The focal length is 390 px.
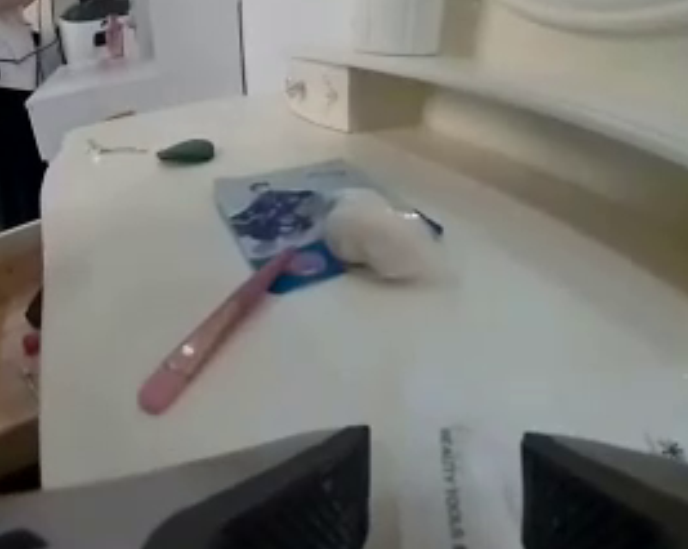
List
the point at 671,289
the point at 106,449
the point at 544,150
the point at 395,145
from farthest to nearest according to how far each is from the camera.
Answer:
the point at 395,145 → the point at 544,150 → the point at 671,289 → the point at 106,449

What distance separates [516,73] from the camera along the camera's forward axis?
0.304m

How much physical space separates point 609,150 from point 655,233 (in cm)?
8.2

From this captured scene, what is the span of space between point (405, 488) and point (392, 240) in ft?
0.368

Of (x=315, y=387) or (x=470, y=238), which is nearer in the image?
(x=315, y=387)

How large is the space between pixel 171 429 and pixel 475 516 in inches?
4.41

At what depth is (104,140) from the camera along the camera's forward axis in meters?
0.452

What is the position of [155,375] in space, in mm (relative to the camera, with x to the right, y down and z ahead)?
(-79, 41, 161)

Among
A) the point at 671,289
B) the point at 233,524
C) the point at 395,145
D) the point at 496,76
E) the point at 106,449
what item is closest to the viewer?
the point at 233,524

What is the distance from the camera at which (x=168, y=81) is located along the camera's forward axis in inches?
40.07

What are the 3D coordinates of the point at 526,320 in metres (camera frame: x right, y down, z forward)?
(0.087, 0.024, 0.173)

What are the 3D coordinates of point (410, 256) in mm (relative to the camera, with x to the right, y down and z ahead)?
(33, -9, 191)

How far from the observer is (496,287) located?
0.195 meters

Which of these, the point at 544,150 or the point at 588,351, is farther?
the point at 544,150

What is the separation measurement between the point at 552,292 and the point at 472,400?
0.086m

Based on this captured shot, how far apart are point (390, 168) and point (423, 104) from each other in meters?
0.164

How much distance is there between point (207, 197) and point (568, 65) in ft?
1.054

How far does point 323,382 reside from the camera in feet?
0.514

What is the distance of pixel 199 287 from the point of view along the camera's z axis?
212 millimetres

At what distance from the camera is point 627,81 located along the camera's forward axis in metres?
0.231

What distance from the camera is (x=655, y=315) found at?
0.164 m

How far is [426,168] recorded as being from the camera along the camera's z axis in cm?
33.3

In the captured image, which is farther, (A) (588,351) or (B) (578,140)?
(B) (578,140)
